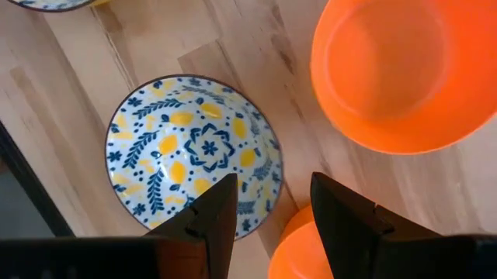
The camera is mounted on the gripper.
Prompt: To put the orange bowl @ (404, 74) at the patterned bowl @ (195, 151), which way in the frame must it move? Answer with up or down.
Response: down

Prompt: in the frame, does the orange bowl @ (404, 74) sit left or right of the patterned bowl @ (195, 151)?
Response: right

